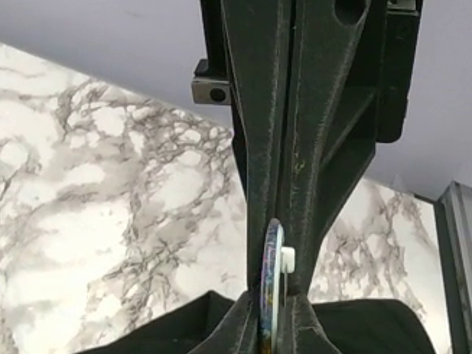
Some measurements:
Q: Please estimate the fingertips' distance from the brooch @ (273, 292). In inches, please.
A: 0.6 in
